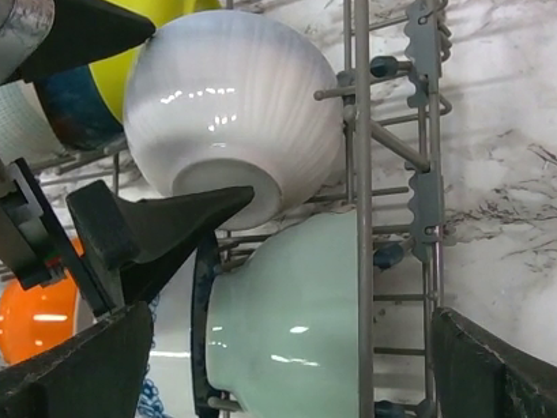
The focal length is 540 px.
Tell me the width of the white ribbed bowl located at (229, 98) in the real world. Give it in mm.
108
